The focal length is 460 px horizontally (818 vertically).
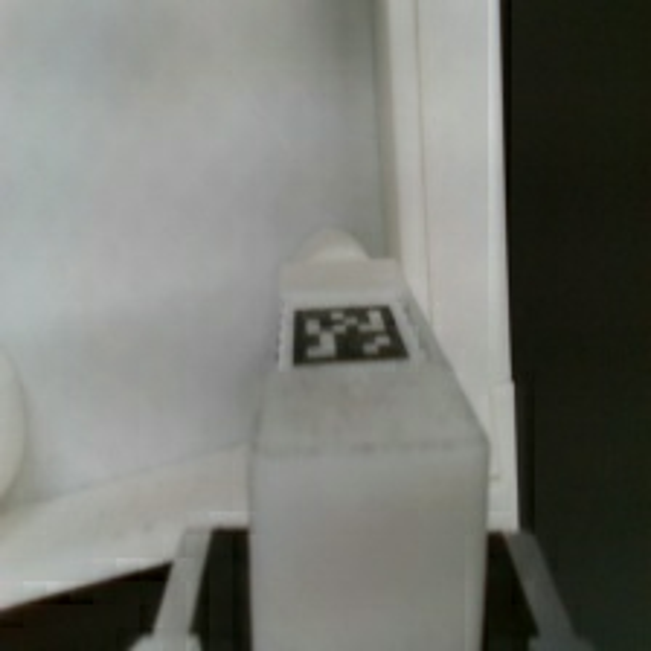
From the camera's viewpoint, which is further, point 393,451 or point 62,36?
point 62,36

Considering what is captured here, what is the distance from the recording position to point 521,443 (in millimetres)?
155

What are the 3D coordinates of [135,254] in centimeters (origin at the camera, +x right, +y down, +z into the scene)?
(-5.9, -1.1, 14.0)

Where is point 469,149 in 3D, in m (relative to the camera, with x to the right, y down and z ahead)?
(0.035, -0.024, 0.116)

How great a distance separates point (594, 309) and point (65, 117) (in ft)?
0.549

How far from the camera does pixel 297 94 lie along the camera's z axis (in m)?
0.137

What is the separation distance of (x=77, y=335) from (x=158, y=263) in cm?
2.8

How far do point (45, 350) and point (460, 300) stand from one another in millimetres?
125

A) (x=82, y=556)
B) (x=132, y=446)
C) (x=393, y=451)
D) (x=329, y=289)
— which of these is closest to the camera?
(x=393, y=451)

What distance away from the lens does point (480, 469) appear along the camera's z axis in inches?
2.27

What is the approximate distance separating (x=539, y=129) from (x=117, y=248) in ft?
0.430

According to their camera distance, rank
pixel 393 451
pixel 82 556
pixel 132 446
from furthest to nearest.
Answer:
pixel 132 446, pixel 82 556, pixel 393 451

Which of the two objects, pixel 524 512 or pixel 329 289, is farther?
pixel 524 512

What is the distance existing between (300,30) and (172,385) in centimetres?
7.4

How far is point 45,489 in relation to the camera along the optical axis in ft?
0.487

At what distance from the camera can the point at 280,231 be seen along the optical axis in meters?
0.142

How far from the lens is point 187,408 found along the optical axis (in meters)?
0.148

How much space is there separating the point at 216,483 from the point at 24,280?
0.222 feet

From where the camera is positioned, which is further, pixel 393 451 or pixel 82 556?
pixel 82 556

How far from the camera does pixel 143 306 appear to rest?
0.468ft

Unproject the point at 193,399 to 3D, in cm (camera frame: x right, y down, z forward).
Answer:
(-4.4, 1.4, 14.8)

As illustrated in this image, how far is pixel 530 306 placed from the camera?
0.150m

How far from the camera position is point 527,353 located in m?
0.152
